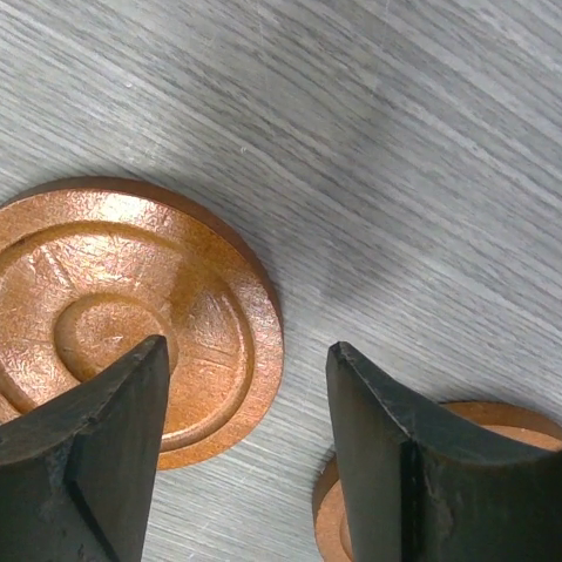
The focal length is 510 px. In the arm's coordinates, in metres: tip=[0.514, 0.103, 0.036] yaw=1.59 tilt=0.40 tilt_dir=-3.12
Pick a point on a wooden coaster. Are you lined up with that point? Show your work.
Wooden coaster: at (102, 263)
Going straight down, the gripper lands at: (246, 331)
Gap right in the image ≈ -0.043 m
Gap up in the image ≈ 0.022 m
Image right, in the arm's axes = (cos(yaw), sin(yaw)) = (cos(1.59), sin(1.59)) = (-0.019, 1.000)
Image up, in the arm's axes = (-sin(yaw), cos(yaw)) = (-1.000, -0.019)
Move = gap right × image right + gap up × image up = -0.043 × (-0.019, 1.000) + 0.022 × (-1.000, -0.019) = (-0.021, -0.043) m
Goal = tip + move = (0.514, 0.103) + (-0.021, -0.043) = (0.493, 0.060) m
Length of the move = √((-0.021)² + (-0.043)²) = 0.048 m
Lined up (within 0.02 m)? 0.048 ≥ 0.02, so no
